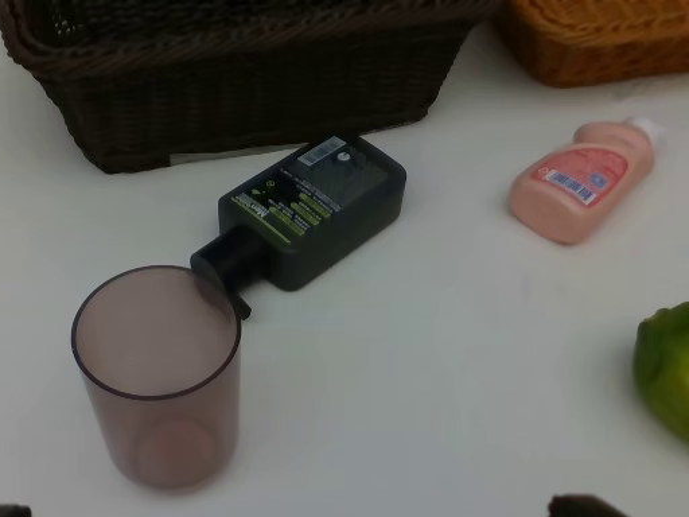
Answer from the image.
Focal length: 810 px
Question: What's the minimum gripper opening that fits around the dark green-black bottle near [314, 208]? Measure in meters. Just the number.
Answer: 0.07

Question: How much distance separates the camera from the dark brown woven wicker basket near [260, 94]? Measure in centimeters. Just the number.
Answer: 50

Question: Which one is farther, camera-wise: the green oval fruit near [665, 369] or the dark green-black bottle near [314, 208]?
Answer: dark green-black bottle

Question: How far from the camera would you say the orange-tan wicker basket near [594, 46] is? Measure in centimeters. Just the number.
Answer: 54

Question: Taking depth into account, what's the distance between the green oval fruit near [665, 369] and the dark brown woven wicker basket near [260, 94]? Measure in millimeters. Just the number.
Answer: 276

